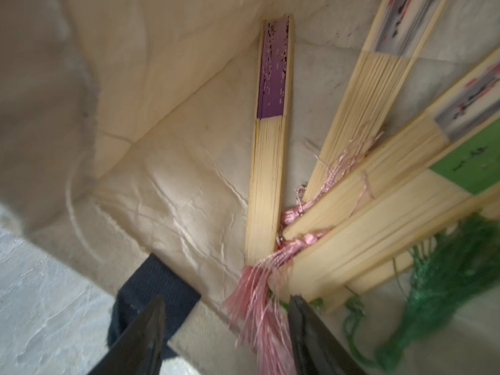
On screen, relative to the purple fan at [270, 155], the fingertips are lower.
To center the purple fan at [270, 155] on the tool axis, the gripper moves 2.7 cm to the right and 3.6 cm up.
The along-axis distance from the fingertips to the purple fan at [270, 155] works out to 9.3 cm.
